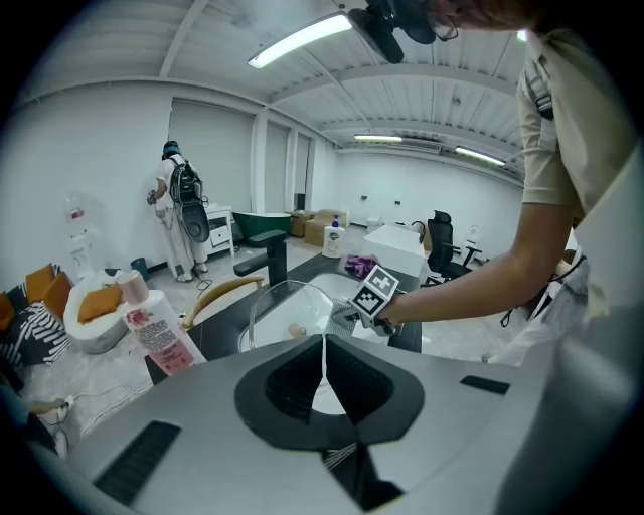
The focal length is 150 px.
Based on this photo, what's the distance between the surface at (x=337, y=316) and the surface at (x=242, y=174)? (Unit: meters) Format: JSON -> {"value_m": 3.200}
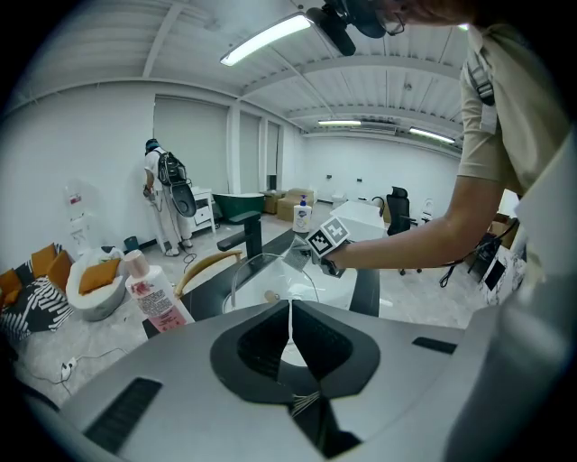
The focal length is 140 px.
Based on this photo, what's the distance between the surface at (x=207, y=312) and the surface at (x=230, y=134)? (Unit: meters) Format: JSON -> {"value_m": 3.364}
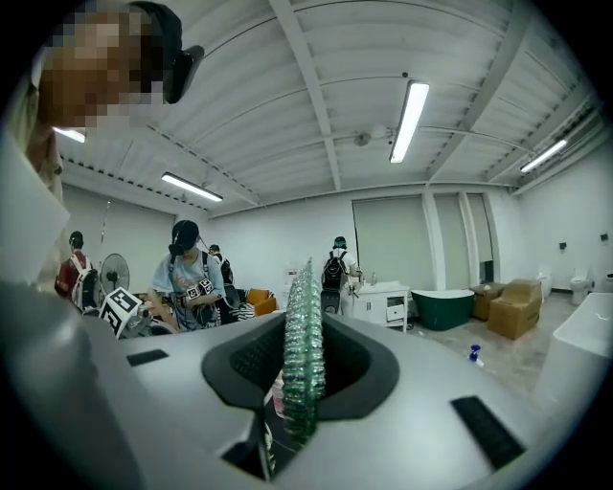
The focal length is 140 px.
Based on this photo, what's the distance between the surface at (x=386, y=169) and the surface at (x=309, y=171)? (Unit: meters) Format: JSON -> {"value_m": 1.455}
